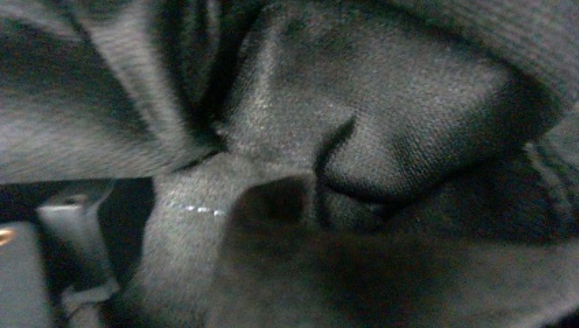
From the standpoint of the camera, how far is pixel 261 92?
8.1 centimetres

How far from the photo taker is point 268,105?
0.081m

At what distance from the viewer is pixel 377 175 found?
3.35 inches

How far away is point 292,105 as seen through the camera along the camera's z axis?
0.270 feet

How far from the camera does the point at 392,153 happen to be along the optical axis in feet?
0.275

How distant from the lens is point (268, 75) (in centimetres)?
8.1

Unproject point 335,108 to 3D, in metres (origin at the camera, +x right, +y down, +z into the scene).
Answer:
(0.013, -0.016, 0.084)

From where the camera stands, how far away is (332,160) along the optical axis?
0.087m

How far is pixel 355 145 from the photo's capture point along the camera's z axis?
0.085 meters

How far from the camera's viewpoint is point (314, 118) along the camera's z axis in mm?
84

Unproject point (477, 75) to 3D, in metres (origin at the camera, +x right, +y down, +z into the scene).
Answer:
(0.048, -0.023, 0.076)

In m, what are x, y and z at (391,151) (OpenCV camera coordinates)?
(0.029, -0.004, 0.084)
